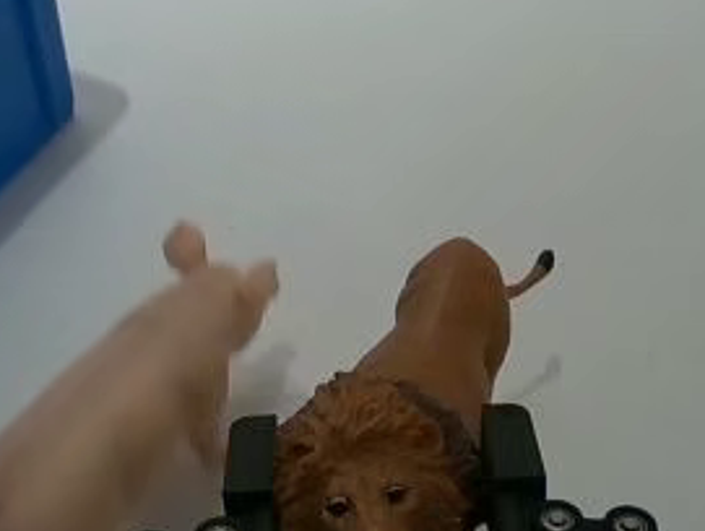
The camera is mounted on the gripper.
**From where this photo was taken, how far away is point x=368, y=305?**
The z-distance from the camera to point x=368, y=305 is 0.285 m.

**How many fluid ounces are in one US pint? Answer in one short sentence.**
There are 16 US fluid ounces in one US pint.

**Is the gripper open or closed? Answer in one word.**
Open

**checking depth order, point x=94, y=386 or point x=589, y=381 nearer the camera?**
Of point x=94, y=386 and point x=589, y=381, nearest the camera position is point x=94, y=386.

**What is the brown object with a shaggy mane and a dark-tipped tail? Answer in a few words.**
A toy lion

**Compute the norm of the vector from the pig @ x=107, y=430 to the brown lion @ x=440, y=318.**
Straight-line distance, the pig @ x=107, y=430 to the brown lion @ x=440, y=318: 0.070 m.

**What's the camera depth reading for the pig @ x=107, y=430?**
The pig @ x=107, y=430 sits 0.203 m from the camera.

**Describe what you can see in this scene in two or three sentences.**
Two toy animals are on a plain, pale surface, one of them between the black jaws of a gripper. The other is a blurry pinkish-tan figure to the left. Part of a blue object shows in the upper left corner.

